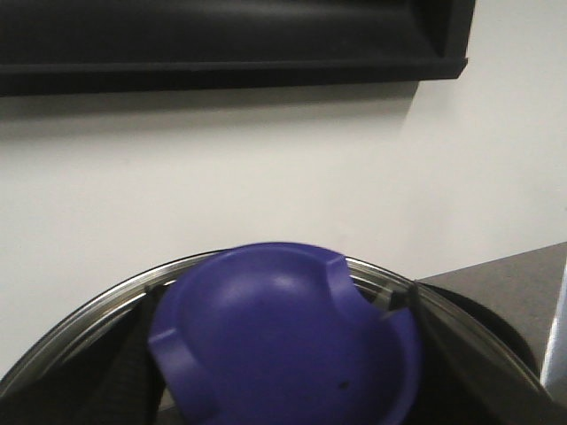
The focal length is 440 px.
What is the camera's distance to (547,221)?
74.7 centimetres

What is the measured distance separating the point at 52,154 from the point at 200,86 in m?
0.152

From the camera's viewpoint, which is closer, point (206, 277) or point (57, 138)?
point (206, 277)

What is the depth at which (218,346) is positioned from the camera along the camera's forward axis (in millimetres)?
95

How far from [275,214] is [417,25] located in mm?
268

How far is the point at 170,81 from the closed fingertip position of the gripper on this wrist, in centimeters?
29.9

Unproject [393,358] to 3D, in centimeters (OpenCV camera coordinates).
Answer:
(2.3, 3.4, 9.3)

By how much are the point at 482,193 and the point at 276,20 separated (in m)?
0.420

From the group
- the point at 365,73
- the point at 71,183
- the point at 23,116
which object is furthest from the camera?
the point at 365,73

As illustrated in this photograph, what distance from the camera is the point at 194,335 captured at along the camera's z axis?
0.094 meters

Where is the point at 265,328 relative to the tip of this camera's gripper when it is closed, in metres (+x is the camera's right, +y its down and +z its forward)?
(-0.004, -0.002, -0.016)

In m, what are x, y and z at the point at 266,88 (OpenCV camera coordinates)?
(-0.019, -0.115, 0.474)

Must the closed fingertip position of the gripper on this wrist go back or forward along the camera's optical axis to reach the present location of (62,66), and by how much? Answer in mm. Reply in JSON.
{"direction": "forward", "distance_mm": 219}

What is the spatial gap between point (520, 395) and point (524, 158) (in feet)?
2.290

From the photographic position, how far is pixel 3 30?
0.334m

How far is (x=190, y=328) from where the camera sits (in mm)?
94

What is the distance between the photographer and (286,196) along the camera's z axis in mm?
523

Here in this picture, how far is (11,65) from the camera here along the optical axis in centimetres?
32.2

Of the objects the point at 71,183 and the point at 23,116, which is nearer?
the point at 23,116

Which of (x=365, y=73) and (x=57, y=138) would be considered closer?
(x=57, y=138)

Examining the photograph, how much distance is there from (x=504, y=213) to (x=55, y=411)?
2.425 ft

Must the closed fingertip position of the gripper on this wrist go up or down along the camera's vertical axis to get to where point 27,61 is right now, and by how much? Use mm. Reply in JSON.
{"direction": "up", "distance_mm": 136}

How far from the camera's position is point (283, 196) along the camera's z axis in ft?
1.709

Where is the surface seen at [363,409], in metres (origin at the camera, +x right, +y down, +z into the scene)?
(0.016, 0.042, 0.086)

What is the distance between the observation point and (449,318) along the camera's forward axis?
0.556ft

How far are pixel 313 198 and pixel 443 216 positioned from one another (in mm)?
223

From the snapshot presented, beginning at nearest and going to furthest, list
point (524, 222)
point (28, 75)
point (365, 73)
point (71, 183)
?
point (28, 75), point (71, 183), point (365, 73), point (524, 222)
